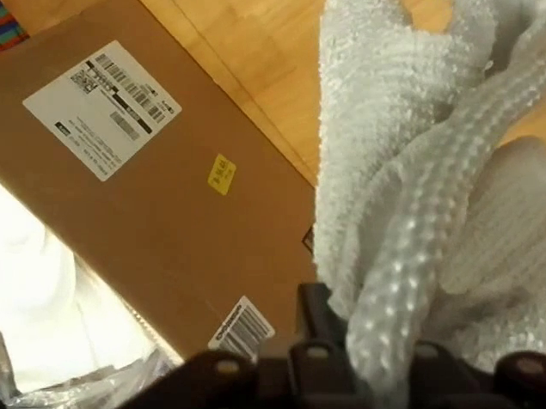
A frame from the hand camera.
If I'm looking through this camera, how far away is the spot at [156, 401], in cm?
approx. 10.7 cm
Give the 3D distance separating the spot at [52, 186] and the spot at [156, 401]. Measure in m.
approx. 0.468 m
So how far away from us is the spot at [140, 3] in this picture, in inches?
approx. 28.8 in
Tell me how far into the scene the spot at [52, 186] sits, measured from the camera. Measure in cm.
approx. 53.9 cm
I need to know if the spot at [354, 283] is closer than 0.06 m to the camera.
no
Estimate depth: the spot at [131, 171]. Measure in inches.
approx. 23.7 in
